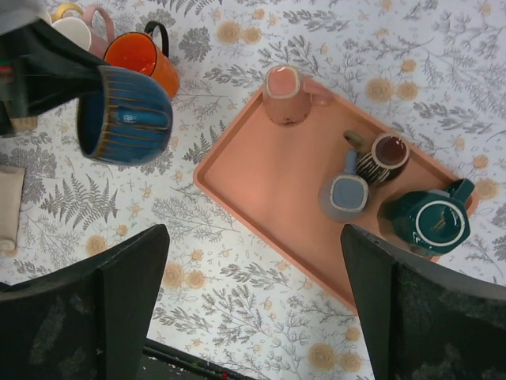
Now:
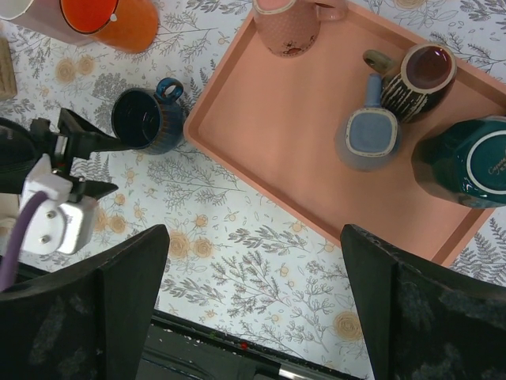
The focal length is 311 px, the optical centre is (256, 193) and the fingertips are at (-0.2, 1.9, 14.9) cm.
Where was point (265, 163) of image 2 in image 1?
[260, 209]
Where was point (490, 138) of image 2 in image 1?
[431, 205]
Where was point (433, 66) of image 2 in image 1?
[394, 151]
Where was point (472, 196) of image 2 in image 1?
[421, 247]
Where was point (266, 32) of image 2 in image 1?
[272, 108]
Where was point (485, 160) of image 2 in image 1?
[428, 220]
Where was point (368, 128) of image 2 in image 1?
[347, 190]
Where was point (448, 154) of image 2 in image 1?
[403, 214]
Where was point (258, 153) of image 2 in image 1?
[254, 200]
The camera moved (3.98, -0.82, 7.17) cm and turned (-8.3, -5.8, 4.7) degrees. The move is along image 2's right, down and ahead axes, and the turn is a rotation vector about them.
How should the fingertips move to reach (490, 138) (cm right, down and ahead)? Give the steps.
Match in image 1: (431, 205)
Lens distortion: small
Corrected for the turn = (431, 205) rotated by (8.3, 5.8, -4.7) degrees = (475, 142)
Shift in x = 475 - 490 = -15 px
Pixels from centre = 475 - 256 = 219 px
Depth = (focal length * move right - pixels from centre * move ahead) / shift = (311 * 3.98 - 219 * 7.17) / (-15) = (1237.78 - 1570.23) / (-15) = -332.45 / (-15) = 22.2 cm
Right of the camera: about 17.1 cm
Down from the camera: about -3.9 cm
From the fingertips = (right, down, depth) - fingertips = (17.1, -3.9, 22.2) - (-0.2, 1.9, 14.9) = (17.3, -5.8, 7.3) cm
Between the fingers? no
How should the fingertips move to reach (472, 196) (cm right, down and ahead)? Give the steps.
Match in image 1: (421, 247)
Lens distortion: small
Corrected for the turn = (421, 247) rotated by (8.3, 5.8, -4.7) degrees = (464, 188)
Shift in x = 464 - 472 = -8 px, too small to triangulate
Depth by eye: about 23.6 cm
Right of the camera: about 16.7 cm
Down from the camera: about 0.3 cm
From the fingertips = (right, down, depth) - fingertips = (16.7, 0.3, 23.6) - (-0.2, 1.9, 14.9) = (16.9, -1.6, 8.7) cm
Between the fingers? no
